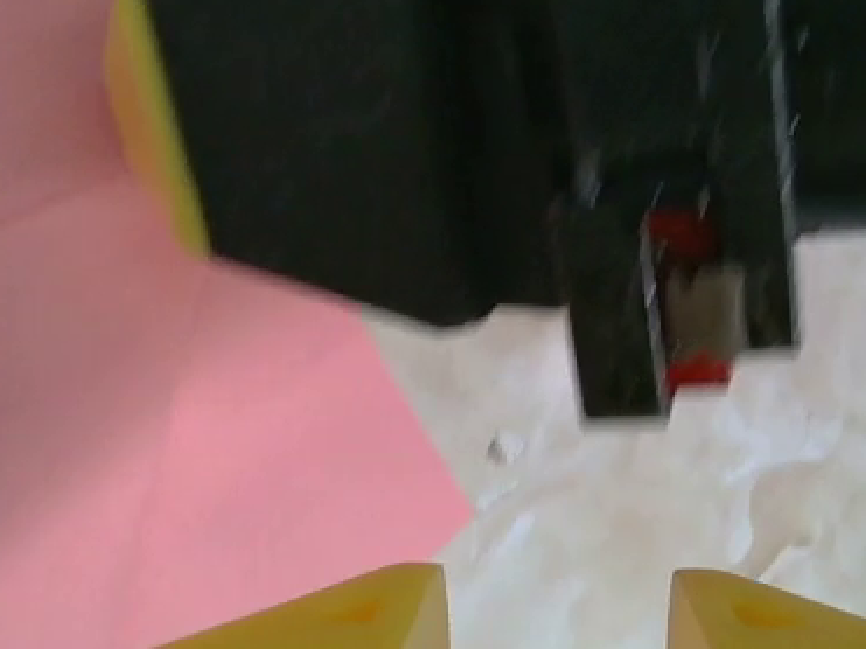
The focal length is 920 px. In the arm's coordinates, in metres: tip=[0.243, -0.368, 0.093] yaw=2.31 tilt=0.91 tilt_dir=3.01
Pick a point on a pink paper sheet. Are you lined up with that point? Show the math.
Pink paper sheet: pixel (103, 442)
Spot straight below the gripper: (222, 507)
Error right in the image ≈ -0.018 m
Error up in the image ≈ 0.013 m
Image right, in the arm's axes = (cos(yaw), sin(yaw)) = (cos(2.31), sin(2.31)) = (-0.674, 0.739)
Image up, in the arm's axes = (-sin(yaw), cos(yaw)) = (-0.739, -0.674)
Move = error right * image right + error up * image up = -0.018 * (-0.674, 0.739) + 0.013 * (-0.739, -0.674) = (0.003, -0.022) m
Goal = tip + move = (0.243, -0.368) + (0.003, -0.022) = (0.246, -0.390) m
Distance to move = sqrt(0.003^2 + (-0.022)^2) = 0.022 m
Lined up (within 0.02 m)? 0.022 >= 0.02, so no
